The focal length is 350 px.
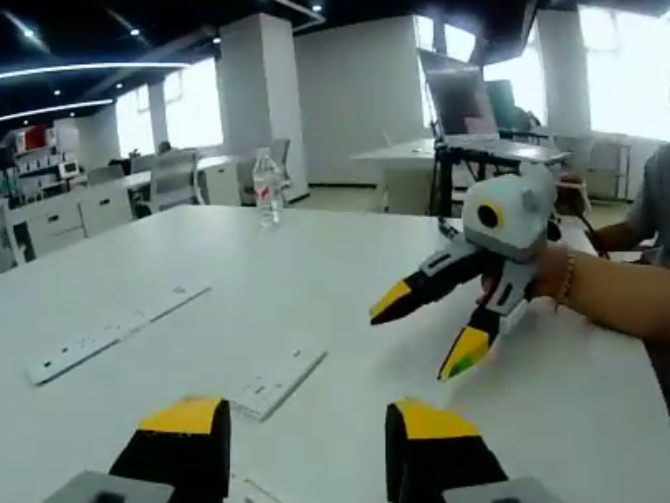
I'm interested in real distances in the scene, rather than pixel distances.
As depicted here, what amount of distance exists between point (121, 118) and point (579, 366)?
7168 millimetres

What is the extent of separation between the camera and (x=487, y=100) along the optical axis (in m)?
0.849

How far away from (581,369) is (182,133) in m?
6.024

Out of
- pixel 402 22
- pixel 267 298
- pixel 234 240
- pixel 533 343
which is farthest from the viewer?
pixel 402 22

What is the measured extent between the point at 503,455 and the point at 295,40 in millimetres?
5338

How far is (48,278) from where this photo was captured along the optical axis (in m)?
0.577

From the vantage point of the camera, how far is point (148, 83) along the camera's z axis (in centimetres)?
499.1

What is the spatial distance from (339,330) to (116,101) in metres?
7.070

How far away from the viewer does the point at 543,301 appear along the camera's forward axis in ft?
1.331

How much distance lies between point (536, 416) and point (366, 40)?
15.568 ft

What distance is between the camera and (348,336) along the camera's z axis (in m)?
0.382

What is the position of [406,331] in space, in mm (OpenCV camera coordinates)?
(81, 90, 383)

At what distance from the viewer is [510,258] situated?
0.304 meters

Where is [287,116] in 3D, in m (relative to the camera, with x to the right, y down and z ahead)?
(-0.566, -1.648, 4.037)

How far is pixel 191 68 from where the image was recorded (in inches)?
189.66

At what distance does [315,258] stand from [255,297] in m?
0.162

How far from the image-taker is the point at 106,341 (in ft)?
1.207

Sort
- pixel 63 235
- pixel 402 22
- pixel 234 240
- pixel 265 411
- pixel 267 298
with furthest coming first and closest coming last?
pixel 402 22, pixel 63 235, pixel 234 240, pixel 267 298, pixel 265 411

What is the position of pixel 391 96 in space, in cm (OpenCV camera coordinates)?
(75.0, -194.3, 410.5)

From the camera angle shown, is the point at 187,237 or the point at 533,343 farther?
the point at 187,237

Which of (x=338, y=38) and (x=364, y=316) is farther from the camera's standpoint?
(x=338, y=38)

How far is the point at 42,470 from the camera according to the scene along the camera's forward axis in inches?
6.61

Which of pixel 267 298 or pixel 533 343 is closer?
pixel 533 343
